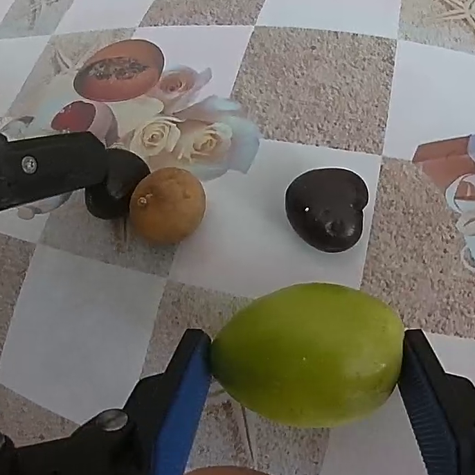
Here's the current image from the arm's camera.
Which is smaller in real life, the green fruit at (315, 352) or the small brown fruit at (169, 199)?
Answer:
the small brown fruit
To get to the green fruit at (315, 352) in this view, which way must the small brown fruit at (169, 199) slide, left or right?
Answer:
right
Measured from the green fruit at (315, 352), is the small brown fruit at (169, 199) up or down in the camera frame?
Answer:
up
